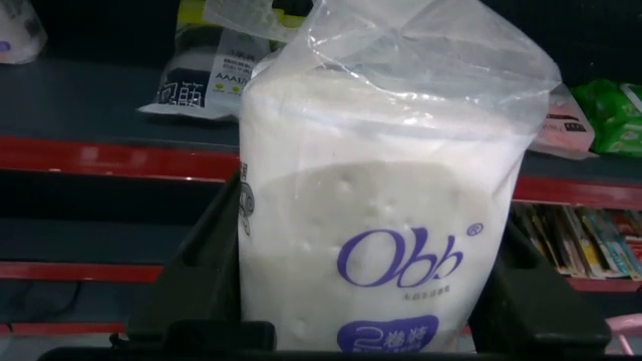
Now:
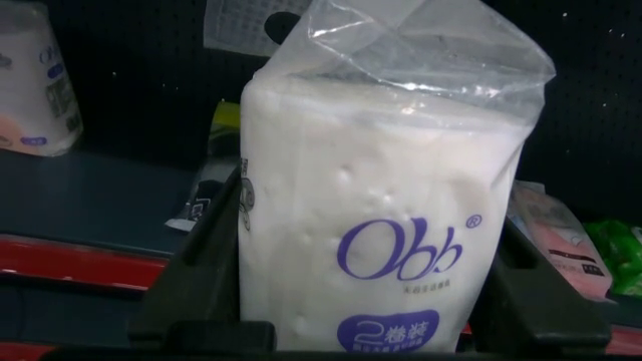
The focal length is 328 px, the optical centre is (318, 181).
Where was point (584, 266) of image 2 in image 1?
[566, 124]
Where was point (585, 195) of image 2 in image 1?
[580, 69]
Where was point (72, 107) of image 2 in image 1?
[27, 9]
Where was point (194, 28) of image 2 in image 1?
out of view
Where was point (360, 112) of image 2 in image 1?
moved
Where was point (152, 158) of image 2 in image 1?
[121, 60]
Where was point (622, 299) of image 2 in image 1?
[606, 156]
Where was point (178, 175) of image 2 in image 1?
[147, 73]
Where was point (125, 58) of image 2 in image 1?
out of view
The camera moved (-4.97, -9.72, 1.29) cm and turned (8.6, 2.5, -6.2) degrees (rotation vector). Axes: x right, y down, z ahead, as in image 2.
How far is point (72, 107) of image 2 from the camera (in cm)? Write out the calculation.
In image 1: (27, 9)
Lens distortion: small
Without the rotation = (27, 9) rotated by (-8.6, -2.5, 6.2) degrees = (40, 33)
Parallax in y = 33 - 107 = -74 px
Pixels from centre = 33 - 181 = -148 px
Depth = (focal length * move down - pixels from centre * move ahead) / parallax = (328 * (-9.72) - (-148) * 1.29) / (-74) = (-3188.16 - (-190.92)) / (-74) = -2997.24 / (-74) = 40.5 cm
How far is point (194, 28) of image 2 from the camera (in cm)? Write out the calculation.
In image 1: out of view, so can't triangulate
Estimated depth ≈ 46.7 cm
